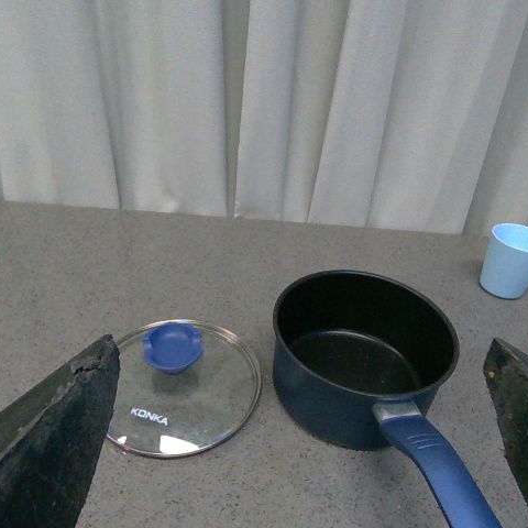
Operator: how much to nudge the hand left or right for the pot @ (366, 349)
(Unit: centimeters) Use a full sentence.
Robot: The lateral offset of the pot @ (366, 349) from the gripper fingertips is 11.1cm right.
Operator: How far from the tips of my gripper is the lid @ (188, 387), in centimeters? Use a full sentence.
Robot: The lid @ (188, 387) sits 35.3cm from the gripper's fingertips.
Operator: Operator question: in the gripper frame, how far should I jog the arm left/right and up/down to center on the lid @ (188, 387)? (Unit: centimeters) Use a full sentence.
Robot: The sideways and vertical offset from the gripper's axis to the lid @ (188, 387) is 7.8cm left and 24.8cm down.
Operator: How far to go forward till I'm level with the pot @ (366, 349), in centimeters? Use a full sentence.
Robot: The approach depth from the fingertips to the pot @ (366, 349) is about 30.0cm.
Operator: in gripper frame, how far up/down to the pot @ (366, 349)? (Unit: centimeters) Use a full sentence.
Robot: For the arm to point straight at the pot @ (366, 349), its up/down shift in the gripper's frame is 25.1cm down.
